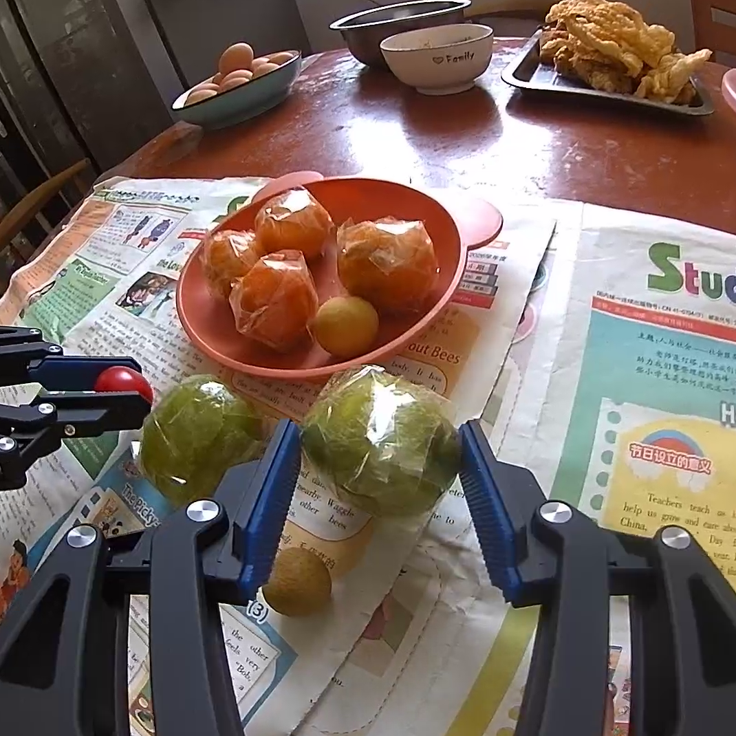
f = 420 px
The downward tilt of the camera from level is 53°.
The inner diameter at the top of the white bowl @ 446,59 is 109mm.
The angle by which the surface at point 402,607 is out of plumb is 90°.
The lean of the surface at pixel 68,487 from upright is 89°.
